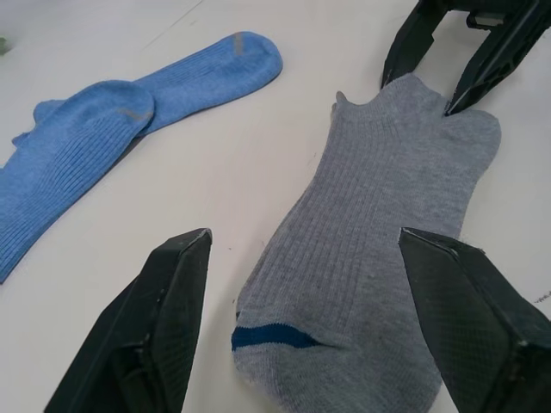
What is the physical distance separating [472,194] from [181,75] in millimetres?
236

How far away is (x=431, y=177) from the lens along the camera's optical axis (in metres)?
0.17

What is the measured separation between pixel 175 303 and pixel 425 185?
0.467ft

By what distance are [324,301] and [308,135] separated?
0.12m

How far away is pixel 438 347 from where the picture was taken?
7.8 centimetres

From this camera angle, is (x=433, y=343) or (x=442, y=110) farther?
(x=442, y=110)

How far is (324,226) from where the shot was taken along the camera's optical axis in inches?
6.24

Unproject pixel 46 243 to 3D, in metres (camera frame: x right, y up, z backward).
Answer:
(-0.139, -0.023, -0.204)

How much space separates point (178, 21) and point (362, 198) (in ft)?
1.02

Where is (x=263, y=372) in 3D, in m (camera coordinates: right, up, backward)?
(-0.004, -0.060, -0.120)

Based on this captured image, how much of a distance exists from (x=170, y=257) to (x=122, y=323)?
0.060 feet

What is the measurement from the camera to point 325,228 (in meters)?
0.16

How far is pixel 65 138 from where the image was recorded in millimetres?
238

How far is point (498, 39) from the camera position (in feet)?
0.59

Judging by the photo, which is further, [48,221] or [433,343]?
[48,221]

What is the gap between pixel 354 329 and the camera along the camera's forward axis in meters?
0.13

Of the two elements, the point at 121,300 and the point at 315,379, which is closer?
the point at 121,300

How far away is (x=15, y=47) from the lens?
0.40 meters

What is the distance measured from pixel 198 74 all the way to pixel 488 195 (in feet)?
0.75

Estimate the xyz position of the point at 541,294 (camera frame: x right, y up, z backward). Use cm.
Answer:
(10.8, -3.6, -13.6)

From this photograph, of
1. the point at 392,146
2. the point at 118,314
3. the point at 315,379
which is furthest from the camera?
the point at 392,146

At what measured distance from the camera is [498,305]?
0.203 feet

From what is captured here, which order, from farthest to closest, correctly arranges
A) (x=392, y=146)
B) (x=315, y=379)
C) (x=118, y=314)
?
1. (x=392, y=146)
2. (x=315, y=379)
3. (x=118, y=314)
